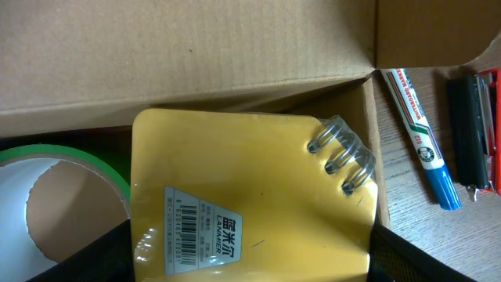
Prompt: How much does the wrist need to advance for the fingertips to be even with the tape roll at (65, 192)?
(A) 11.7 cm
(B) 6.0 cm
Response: (B) 6.0 cm

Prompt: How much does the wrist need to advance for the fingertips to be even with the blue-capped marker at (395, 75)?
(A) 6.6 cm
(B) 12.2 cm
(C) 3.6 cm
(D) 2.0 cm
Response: (B) 12.2 cm

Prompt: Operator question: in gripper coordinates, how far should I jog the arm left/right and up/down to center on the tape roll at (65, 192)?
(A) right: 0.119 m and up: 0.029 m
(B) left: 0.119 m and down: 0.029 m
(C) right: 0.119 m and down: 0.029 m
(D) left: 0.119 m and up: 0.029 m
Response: (B) left: 0.119 m and down: 0.029 m

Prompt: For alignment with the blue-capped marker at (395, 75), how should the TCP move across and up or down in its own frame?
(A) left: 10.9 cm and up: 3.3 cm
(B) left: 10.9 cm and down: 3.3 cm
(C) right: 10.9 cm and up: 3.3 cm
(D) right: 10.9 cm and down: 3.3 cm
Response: (C) right: 10.9 cm and up: 3.3 cm

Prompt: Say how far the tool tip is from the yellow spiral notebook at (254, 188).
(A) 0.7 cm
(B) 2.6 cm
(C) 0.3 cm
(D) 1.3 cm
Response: (B) 2.6 cm

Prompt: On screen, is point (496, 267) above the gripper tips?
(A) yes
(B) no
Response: (B) no

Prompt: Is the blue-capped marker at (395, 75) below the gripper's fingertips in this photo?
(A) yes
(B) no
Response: (B) no

